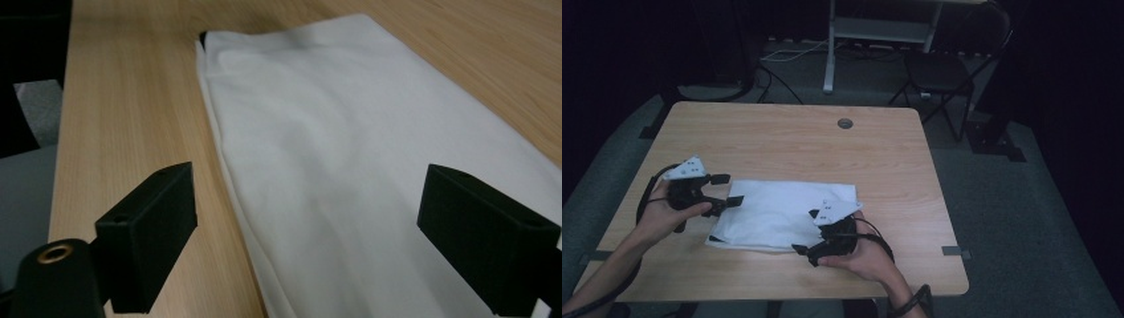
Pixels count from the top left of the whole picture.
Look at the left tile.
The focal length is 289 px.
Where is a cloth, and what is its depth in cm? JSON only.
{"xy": [331, 119], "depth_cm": 21.0}
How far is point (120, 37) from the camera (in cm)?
29.1
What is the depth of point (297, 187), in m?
0.174
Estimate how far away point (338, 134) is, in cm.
20.0
